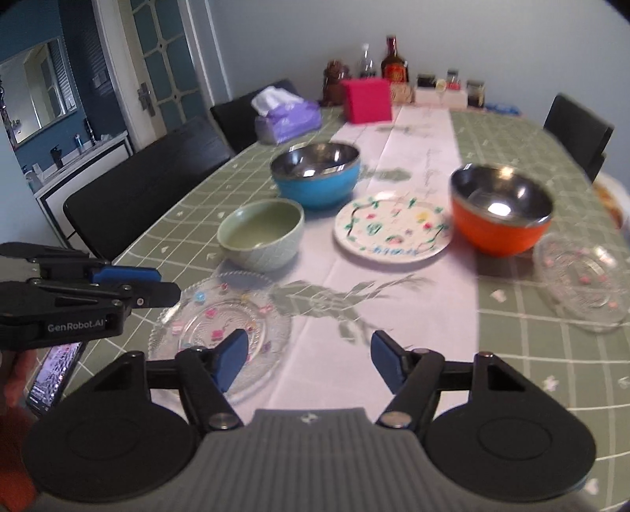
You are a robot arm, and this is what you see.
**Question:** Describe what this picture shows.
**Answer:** A gripper's black and blue fingers are in front of a dining table with a green patterned cloth and a pale runner, set with bowls and plates, with bottles and jars at the far end and dark chairs around it.

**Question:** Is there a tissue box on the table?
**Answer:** Yes, there is a purple tissue box near the far left side of the table.

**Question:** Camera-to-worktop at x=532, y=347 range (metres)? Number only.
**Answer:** 0.202

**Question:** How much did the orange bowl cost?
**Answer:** Can't tell from the photo.

